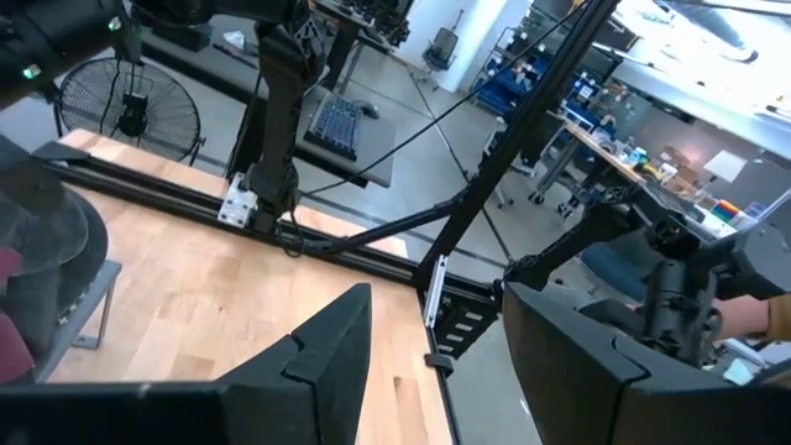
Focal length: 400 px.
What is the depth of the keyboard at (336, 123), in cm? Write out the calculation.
Actual span ≈ 15.3 cm
Edges: (314, 114), (359, 134)
Span in the image = √((359 − 314)² + (134 − 114)²) = 49 px
Distance from the camera = focal length × actual span / span in the image = 400 × 15.3 / 49 = 124.9 cm
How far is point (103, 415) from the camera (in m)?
0.036
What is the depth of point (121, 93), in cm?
176.1
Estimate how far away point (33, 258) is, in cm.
30.7
